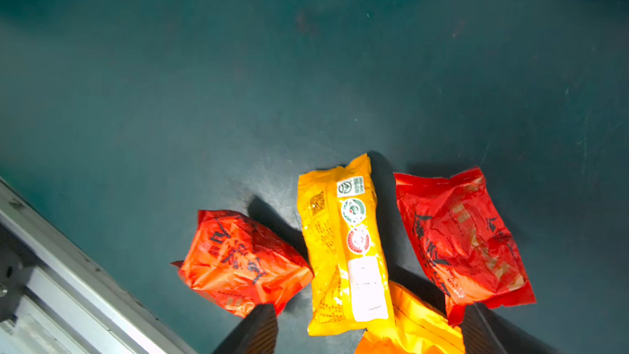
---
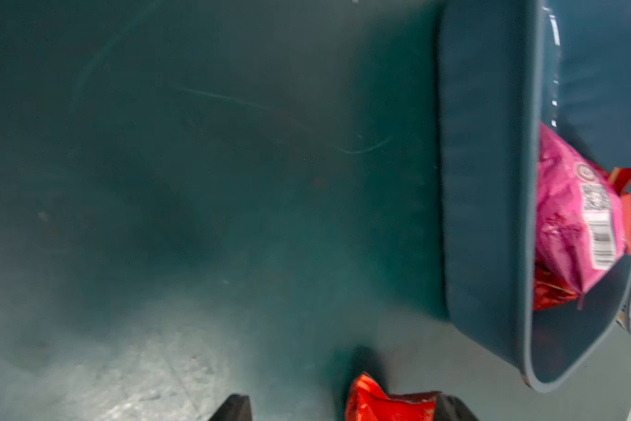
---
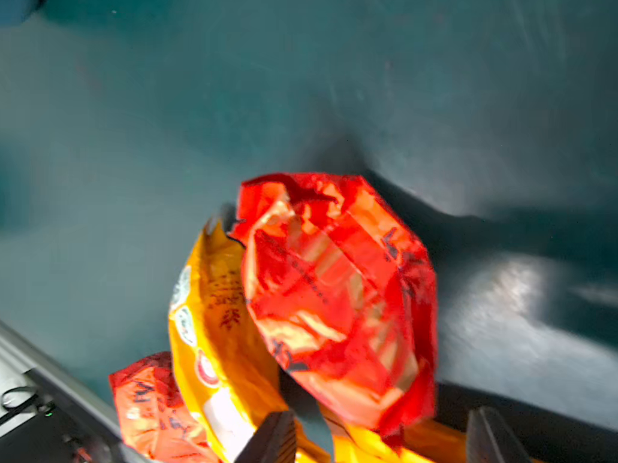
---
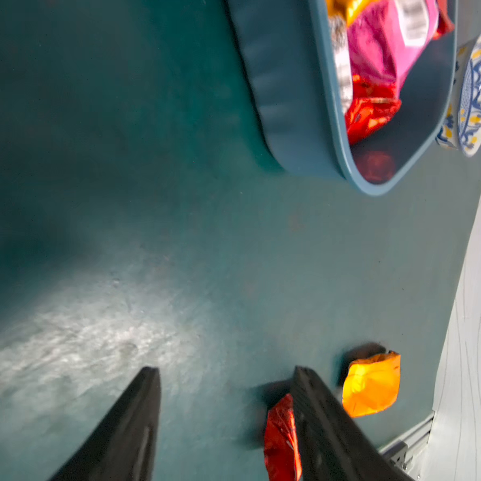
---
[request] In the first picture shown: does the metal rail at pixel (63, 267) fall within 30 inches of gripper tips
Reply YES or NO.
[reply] YES.
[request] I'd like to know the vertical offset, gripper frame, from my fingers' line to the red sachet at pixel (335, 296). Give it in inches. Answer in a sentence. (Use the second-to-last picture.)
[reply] Seen from the wrist camera, the red sachet at pixel (335, 296) sits off the gripper axis vertically, at 1.0 inches up.
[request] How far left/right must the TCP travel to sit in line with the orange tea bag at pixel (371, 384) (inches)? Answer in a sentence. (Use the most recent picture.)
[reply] Lining my fingers up with the orange tea bag at pixel (371, 384) takes a sideways move of 6.7 inches right.
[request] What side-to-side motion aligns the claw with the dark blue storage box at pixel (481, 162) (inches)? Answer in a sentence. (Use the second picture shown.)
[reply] Measured left/right from the fingertips, the dark blue storage box at pixel (481, 162) sits 2.8 inches right.
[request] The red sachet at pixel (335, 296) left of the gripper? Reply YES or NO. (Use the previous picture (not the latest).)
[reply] YES.
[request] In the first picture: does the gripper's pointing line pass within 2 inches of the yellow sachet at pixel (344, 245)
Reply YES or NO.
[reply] YES.
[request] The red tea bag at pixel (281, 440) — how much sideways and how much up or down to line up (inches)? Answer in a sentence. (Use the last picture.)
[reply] The sideways and vertical offset from the gripper's axis to the red tea bag at pixel (281, 440) is 1.6 inches right and 5.9 inches down.
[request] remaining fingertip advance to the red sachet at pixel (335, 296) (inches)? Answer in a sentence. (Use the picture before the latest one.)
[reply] Only counting the approach direction, the red sachet at pixel (335, 296) is forward of the fingertip plane by 0.9 inches.
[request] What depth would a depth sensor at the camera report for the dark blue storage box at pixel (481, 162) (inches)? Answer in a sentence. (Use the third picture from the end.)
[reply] The range from the camera to the dark blue storage box at pixel (481, 162) is 6.3 inches.
